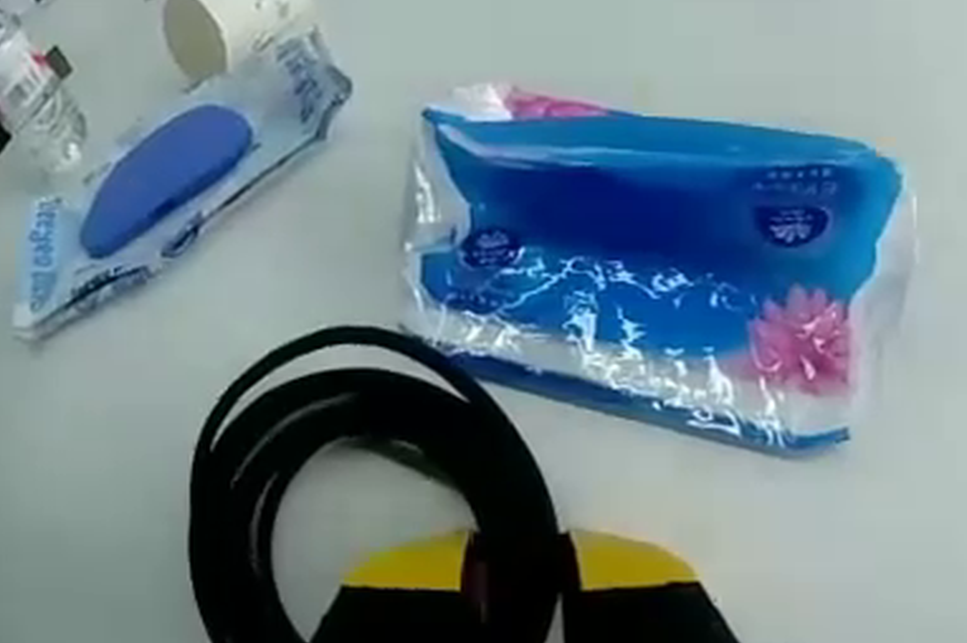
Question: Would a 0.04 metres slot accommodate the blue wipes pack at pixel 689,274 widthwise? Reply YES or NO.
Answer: NO.

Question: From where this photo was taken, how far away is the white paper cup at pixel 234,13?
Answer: It's roughly 0.234 metres from the lens.

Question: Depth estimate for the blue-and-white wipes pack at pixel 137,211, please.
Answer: Close to 0.204 metres.

